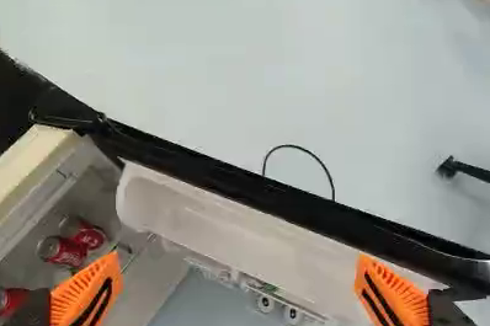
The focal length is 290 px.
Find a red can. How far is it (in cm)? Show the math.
Position in the image: (74, 229)
Edge pixels: (60, 222), (104, 242)
Span in the image = sqrt((104 - 60)^2 + (242 - 222)^2) = 48 px
Real span: about 10.6 cm
Distance = focal length * real span / span in the image = 290 * 10.6 / 48 = 64.0 cm
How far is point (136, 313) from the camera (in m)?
0.964
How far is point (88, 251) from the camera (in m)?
0.694
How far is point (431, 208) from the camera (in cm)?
110.4
